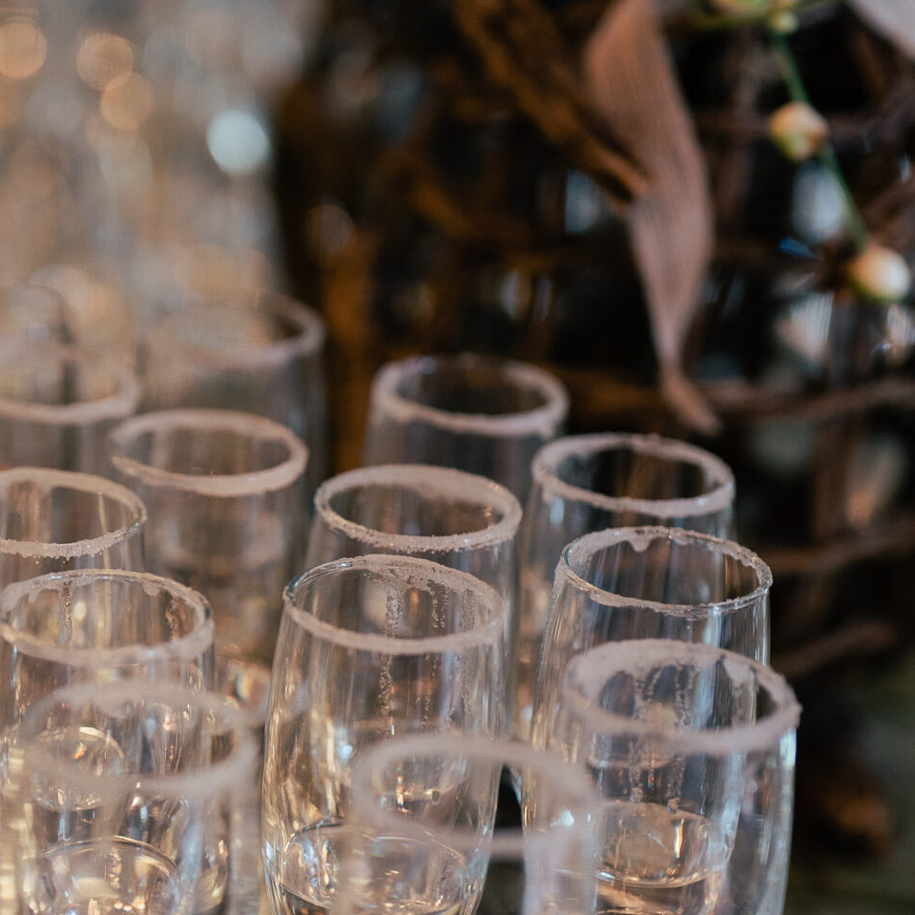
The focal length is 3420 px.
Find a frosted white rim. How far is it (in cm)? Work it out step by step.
Pixel: (659, 720)
Edges: (562, 681), (796, 716)
Size in pixels = sqrt((796 - 562)^2 + (716 - 681)^2) = 237 px
Real size: about 5.0 cm
Depth = focal length * real size / size in pixels = 3420 * 5.0 / 237 = 72.2 cm
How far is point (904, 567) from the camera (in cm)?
95.9
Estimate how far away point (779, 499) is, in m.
0.958
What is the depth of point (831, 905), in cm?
96.6
